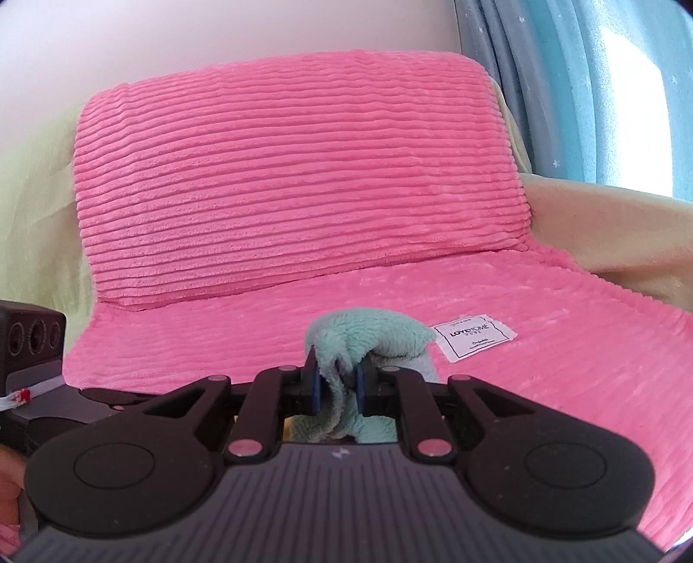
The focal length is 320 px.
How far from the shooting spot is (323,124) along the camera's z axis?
50.8cm

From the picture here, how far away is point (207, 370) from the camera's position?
342mm

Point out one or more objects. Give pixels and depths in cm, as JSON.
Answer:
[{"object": "green fleece cloth", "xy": [368, 333], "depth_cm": 11.6}, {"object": "white sewn label", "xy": [474, 340], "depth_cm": 33.0}, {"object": "pink ribbed cover", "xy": [281, 195], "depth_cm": 50.7}]

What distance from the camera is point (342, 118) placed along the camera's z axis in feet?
1.68

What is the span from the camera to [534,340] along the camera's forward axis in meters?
0.31

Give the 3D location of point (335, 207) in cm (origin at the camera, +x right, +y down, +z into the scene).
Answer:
(-2.0, -13.7, 52.6)

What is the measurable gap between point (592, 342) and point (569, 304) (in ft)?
0.34

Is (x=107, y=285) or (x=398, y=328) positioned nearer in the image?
(x=398, y=328)

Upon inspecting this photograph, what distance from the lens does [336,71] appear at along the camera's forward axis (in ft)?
1.68

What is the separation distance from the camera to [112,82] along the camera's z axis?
56.4 centimetres

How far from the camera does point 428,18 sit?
721 mm

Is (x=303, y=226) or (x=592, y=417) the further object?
(x=303, y=226)

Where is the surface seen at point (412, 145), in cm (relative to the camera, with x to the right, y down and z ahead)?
(11.9, -26.3, 53.8)

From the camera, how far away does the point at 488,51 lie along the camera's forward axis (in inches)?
24.13

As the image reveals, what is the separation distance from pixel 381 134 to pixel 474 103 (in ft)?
0.76

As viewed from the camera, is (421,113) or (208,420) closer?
(208,420)

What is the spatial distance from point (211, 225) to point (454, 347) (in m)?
0.41

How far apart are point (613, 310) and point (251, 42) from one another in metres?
0.97
